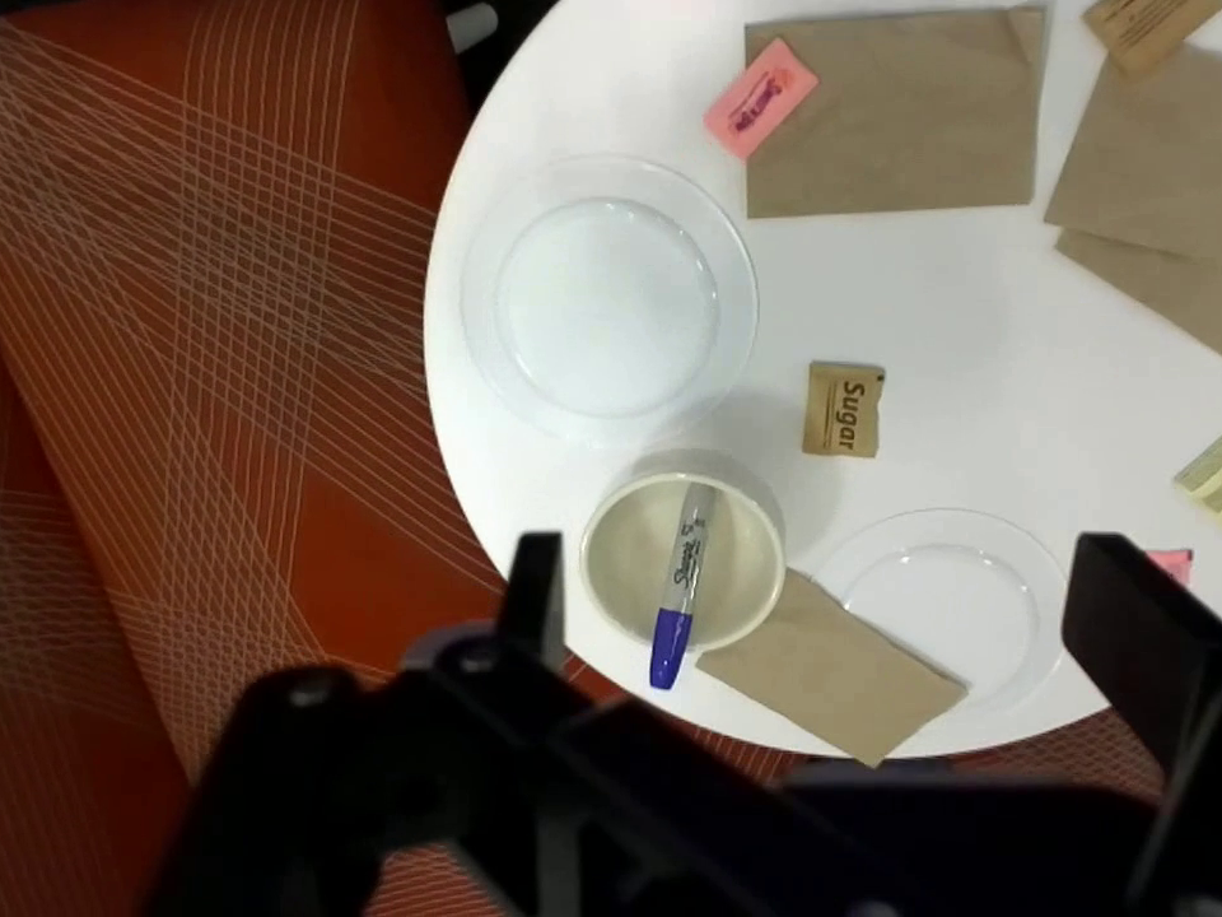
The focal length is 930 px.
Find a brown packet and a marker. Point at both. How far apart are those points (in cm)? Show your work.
Brown packet: pixel (848, 386), depth ~ 59.5 cm
Marker: pixel (672, 628), depth ~ 61.4 cm
Gap in the image plane ~ 19.3 cm
Depth gap = 61.4 - 59.5 = 1.9 cm
Distance = sqrt(gap in the image plane**2 + depth gap**2) = sqrt(19.3**2 + 1.9**2) = 19.4 cm
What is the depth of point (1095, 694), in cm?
68.0
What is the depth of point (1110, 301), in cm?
56.6
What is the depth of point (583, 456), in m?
0.629
